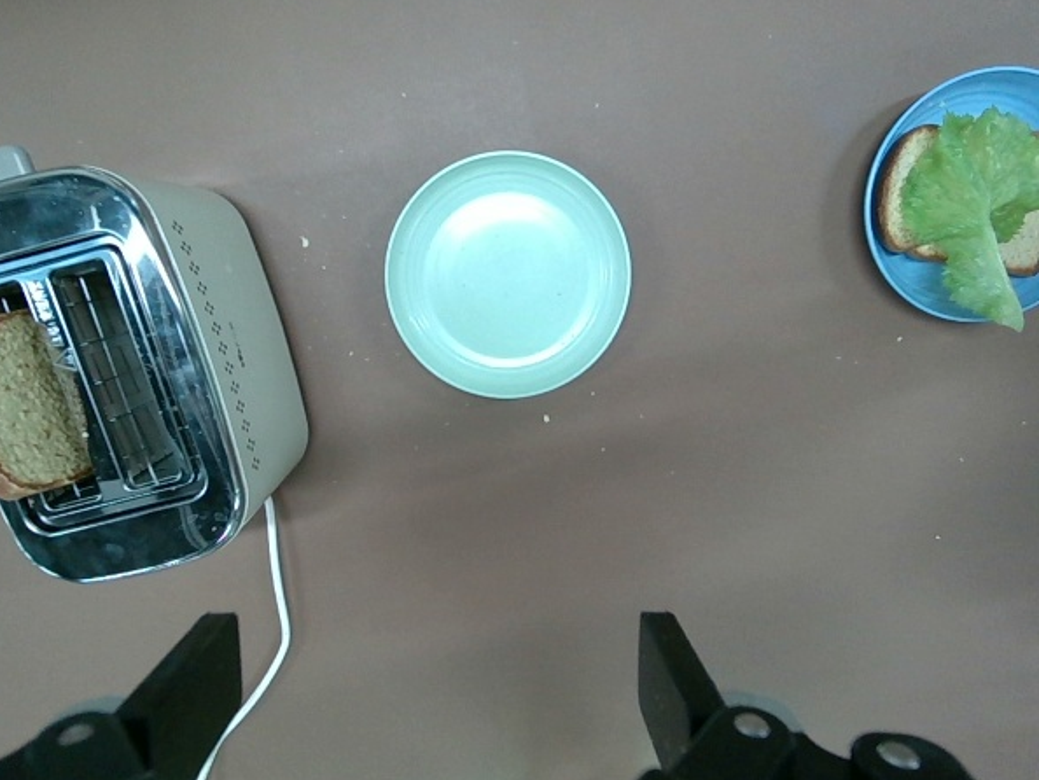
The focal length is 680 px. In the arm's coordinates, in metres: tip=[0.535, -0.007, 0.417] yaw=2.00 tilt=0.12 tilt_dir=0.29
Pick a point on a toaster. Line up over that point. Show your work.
Toaster: at (139, 275)
Where the gripper would land: (480, 342)
Gap right in the picture ~ -0.193 m
Gap up in the picture ~ 0.072 m
Picture right, in the arm's axes = (cos(yaw), sin(yaw)) = (cos(2.00), sin(2.00)) = (-0.416, 0.909)
Picture up, in the arm's axes = (-sin(yaw), cos(yaw)) = (-0.909, -0.416)
Move = gap right * picture right + gap up * picture up = -0.193 * (-0.416, 0.909) + 0.072 * (-0.909, -0.416) = (0.015, -0.205) m
New position = tip + move = (0.535, -0.007) + (0.015, -0.205) = (0.550, -0.212) m
Length of the move = sqrt(0.015**2 + (-0.205)**2) = 0.206 m
Lined up already (within 0.02 m)? 0.206 >= 0.02, so no
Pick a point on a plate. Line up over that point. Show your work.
Plate: at (508, 257)
Where the gripper would land: (480, 342)
Gap right in the picture ~ 0.023 m
Gap up in the picture ~ 0.070 m
Picture right, in the arm's axes = (cos(yaw), sin(yaw)) = (cos(2.00), sin(2.00)) = (-0.416, 0.909)
Picture up, in the arm's axes = (-sin(yaw), cos(yaw)) = (-0.909, -0.416)
Move = gap right * picture right + gap up * picture up = 0.023 * (-0.416, 0.909) + 0.070 * (-0.909, -0.416) = (-0.073, -0.008) m
New position = tip + move = (0.535, -0.007) + (-0.073, -0.008) = (0.462, -0.015) m
Length of the move = sqrt((-0.073)**2 + (-0.008)**2) = 0.073 m
Lined up already (within 0.02 m)? 0.073 >= 0.02, so no
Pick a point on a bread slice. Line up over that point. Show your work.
Bread slice: at (11, 415)
Where the gripper would land: (480, 342)
Gap right in the picture ~ -0.263 m
Gap up in the picture ~ -0.004 m
Picture right, in the arm's axes = (cos(yaw), sin(yaw)) = (cos(2.00), sin(2.00)) = (-0.416, 0.909)
Picture up, in the arm's axes = (-sin(yaw), cos(yaw)) = (-0.909, -0.416)
Move = gap right * picture right + gap up * picture up = -0.263 * (-0.416, 0.909) + (-0.004) * (-0.909, -0.416) = (0.113, -0.237) m
New position = tip + move = (0.535, -0.007) + (0.113, -0.237) = (0.648, -0.244) m
Length of the move = sqrt(0.113**2 + (-0.237)**2) = 0.263 m
Lined up already (within 0.02 m)? 0.263 >= 0.02, so no
